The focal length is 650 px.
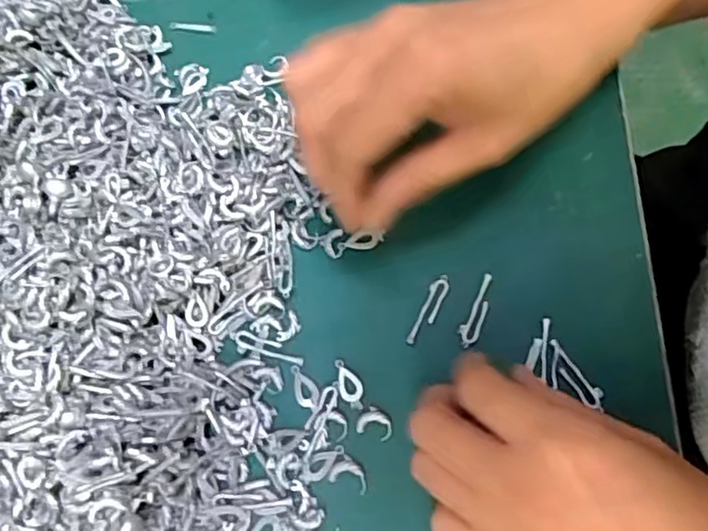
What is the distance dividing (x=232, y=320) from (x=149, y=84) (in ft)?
0.430

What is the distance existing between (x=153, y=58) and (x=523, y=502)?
0.889ft

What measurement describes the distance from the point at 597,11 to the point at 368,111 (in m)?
0.090

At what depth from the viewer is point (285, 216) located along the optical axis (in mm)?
299

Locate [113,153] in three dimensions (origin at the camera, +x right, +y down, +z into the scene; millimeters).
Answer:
(-112, -52, 301)

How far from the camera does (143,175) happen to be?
29.7 centimetres

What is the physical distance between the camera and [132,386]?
267 mm

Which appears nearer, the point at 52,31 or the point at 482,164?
the point at 482,164

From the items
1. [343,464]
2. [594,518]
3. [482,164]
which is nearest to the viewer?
[594,518]

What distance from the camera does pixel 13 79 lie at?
0.311 metres

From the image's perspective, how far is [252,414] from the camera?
10.44 inches

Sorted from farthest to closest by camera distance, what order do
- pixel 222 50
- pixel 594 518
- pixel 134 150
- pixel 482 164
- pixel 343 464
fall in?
pixel 222 50 → pixel 134 150 → pixel 343 464 → pixel 482 164 → pixel 594 518

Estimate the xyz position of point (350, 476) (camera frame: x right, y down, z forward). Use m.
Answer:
(-0.002, 0.085, 0.263)

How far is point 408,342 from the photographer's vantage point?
27.9 centimetres

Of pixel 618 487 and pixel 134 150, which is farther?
pixel 134 150

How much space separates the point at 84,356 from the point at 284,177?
116mm

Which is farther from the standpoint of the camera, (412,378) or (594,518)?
(412,378)

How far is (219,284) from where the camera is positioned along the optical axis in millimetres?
281

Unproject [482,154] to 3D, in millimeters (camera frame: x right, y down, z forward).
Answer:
(47, -41, 237)

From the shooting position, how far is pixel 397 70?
0.212m

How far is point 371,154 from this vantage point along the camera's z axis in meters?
0.225

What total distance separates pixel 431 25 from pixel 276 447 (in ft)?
0.560
